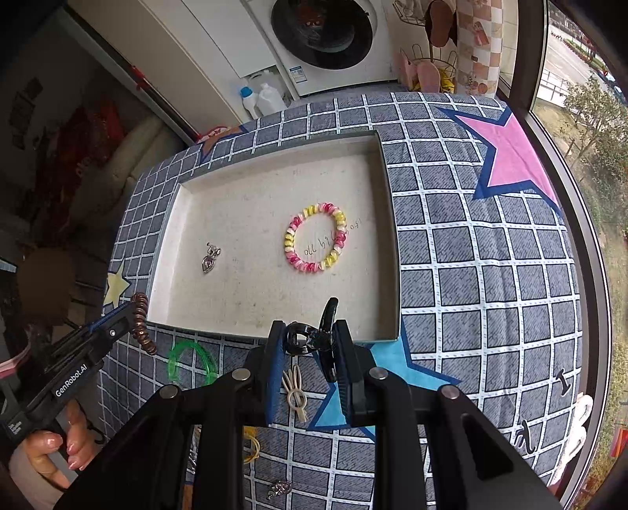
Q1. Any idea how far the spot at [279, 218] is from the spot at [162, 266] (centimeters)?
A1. roughly 17.8 centimeters

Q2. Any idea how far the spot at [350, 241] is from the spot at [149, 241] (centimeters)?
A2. roughly 34.5 centimeters

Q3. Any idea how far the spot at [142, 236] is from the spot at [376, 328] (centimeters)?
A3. roughly 42.3 centimeters

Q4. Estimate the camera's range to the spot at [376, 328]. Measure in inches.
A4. 7.8 inches from the camera.

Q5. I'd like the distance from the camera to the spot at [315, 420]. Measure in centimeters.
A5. Roughly 19.0 centimeters from the viewpoint.

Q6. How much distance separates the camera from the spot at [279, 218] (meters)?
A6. I'd say 0.264 meters.

